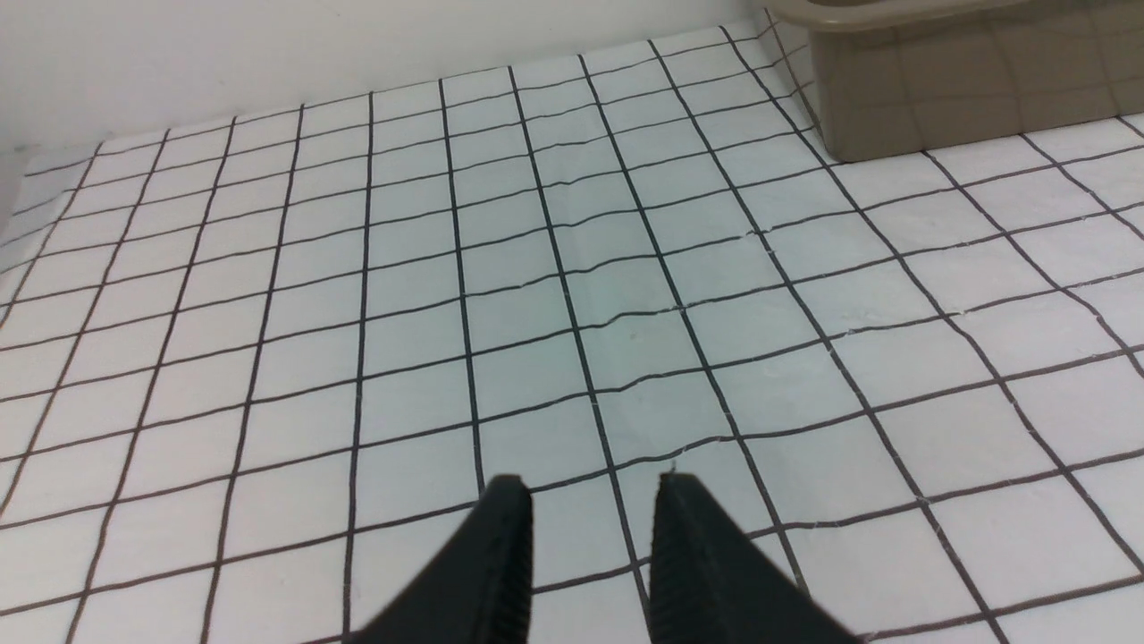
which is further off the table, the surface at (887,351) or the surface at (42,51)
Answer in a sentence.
The one that's higher is the surface at (42,51).

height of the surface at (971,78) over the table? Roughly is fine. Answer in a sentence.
Measured up from the table, the surface at (971,78) is at 0.04 meters.

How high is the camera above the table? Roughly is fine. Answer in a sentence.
The lens's height over the table is 0.24 meters.

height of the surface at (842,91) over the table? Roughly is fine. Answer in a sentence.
Measured up from the table, the surface at (842,91) is at 0.05 meters.

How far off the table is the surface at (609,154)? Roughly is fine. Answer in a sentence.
Relative to the table, the height of the surface at (609,154) is 0.00 meters.

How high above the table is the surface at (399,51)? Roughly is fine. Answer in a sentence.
Measured up from the table, the surface at (399,51) is at 0.02 meters.

